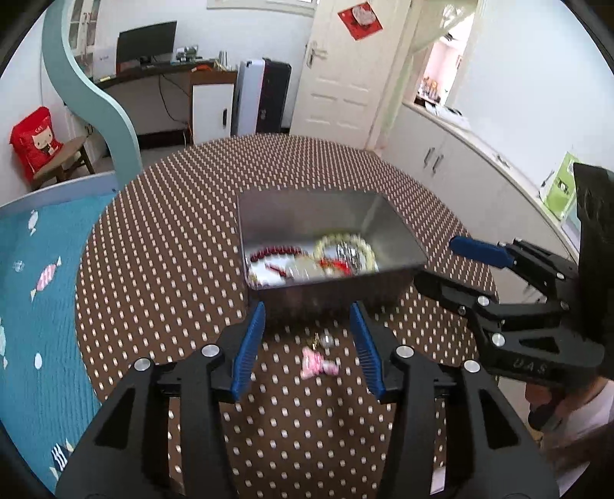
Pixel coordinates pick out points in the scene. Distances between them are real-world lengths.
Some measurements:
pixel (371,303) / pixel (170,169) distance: 33.2 cm
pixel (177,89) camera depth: 143.8 cm
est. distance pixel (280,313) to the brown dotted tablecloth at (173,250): 13.3 cm
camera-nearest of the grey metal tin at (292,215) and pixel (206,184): The grey metal tin at (292,215)
